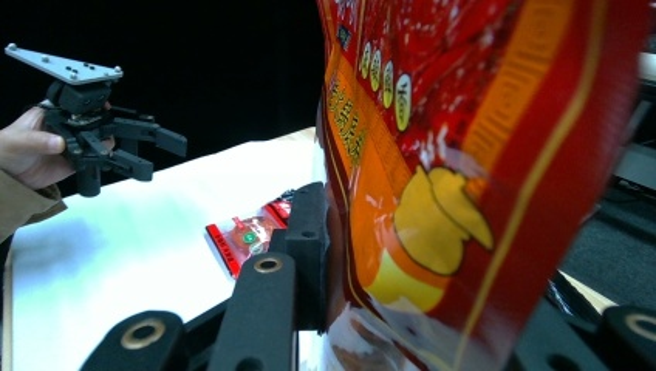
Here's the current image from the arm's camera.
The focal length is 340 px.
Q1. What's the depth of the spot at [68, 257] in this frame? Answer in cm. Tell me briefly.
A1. The spot at [68, 257] is at a depth of 43.1 centimeters.

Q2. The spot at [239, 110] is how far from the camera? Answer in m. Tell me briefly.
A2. Relative to the camera, the spot at [239, 110] sits at a depth of 1.389 meters.

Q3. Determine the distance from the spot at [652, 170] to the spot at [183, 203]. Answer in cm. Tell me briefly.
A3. Going straight from the spot at [652, 170] to the spot at [183, 203] covers 168.3 centimeters.

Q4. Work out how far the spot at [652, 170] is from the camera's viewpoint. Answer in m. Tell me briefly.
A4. The spot at [652, 170] has a depth from the camera of 1.303 meters.

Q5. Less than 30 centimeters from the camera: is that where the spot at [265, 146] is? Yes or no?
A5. No

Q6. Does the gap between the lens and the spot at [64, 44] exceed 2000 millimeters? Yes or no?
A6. No

